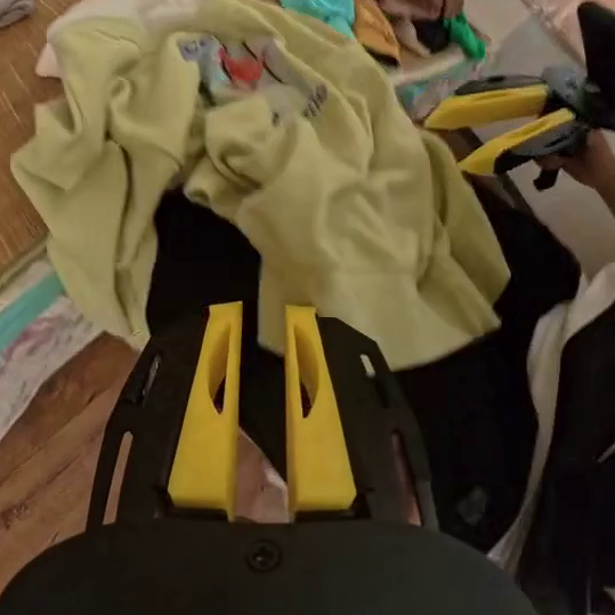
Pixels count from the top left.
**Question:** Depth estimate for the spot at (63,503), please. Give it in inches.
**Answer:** Around 20.8 in.

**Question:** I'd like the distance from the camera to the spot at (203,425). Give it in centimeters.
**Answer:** About 7.4 cm from the camera.

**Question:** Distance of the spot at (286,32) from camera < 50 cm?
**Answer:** Yes.

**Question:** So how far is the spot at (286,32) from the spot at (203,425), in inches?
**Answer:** Just about 17.0 in.

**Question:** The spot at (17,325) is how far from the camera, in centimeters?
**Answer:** It's 21.1 cm away.

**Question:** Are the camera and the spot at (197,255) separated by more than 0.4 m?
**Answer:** No.

